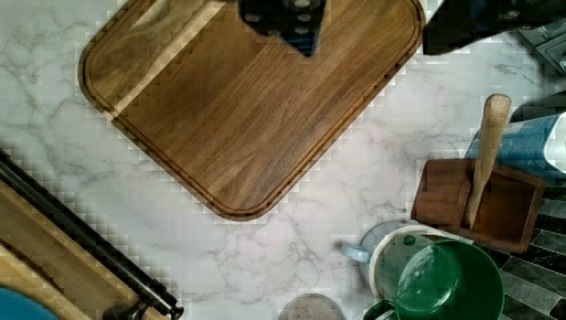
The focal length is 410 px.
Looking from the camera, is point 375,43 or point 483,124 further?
point 375,43

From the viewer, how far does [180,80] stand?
1.723 feet

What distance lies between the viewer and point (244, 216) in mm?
526

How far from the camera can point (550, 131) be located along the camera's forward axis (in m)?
0.421

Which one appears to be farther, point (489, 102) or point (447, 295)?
point (447, 295)

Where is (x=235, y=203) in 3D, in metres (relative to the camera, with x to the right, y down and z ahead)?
(-0.069, 0.061, 0.526)

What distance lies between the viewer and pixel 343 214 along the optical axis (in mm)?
551

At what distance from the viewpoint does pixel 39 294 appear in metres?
0.393

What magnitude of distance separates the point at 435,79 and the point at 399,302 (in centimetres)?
29.7

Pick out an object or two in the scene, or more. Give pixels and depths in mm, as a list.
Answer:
- utensil holder (494, 203): 514 mm
- handle (79, 234): 439 mm
- green mug (447, 283): 475 mm
- dark-brown wooden tray (247, 114): 530 mm

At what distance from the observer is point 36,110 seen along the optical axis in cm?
52.3

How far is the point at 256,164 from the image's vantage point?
1.735ft

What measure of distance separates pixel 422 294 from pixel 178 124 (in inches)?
14.10

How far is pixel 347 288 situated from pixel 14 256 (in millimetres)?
384

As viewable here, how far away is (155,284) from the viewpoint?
0.445 metres

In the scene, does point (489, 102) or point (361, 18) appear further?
point (361, 18)

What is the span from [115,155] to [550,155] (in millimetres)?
499

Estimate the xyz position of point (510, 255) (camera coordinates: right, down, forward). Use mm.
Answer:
(257, 116, 479)
